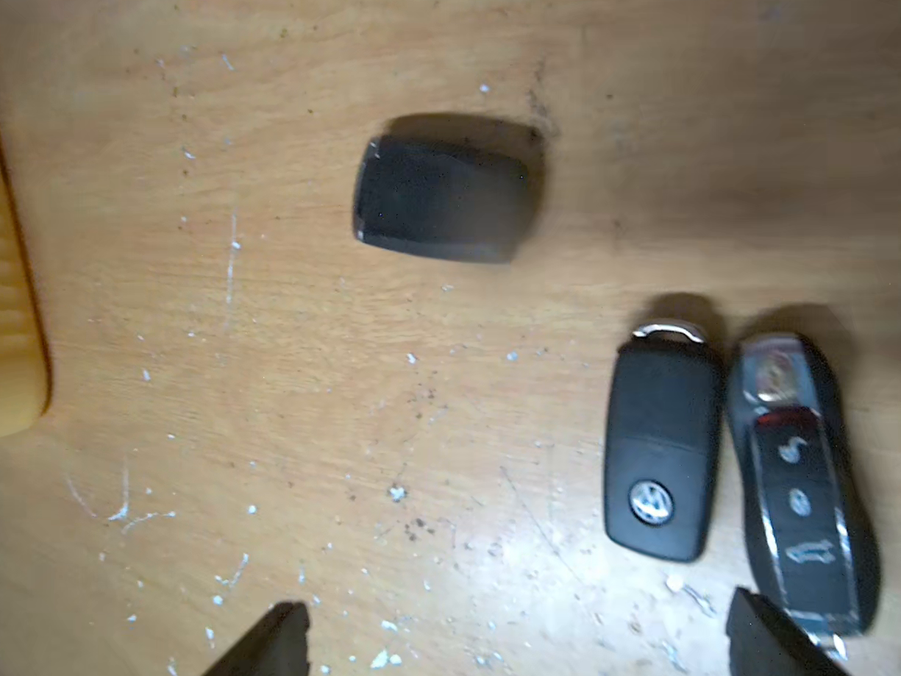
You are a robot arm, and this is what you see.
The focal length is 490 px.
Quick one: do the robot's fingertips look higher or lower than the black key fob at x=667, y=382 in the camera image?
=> Lower
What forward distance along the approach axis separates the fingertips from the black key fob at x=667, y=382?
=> 0.062 m
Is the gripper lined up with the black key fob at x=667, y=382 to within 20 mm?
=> No
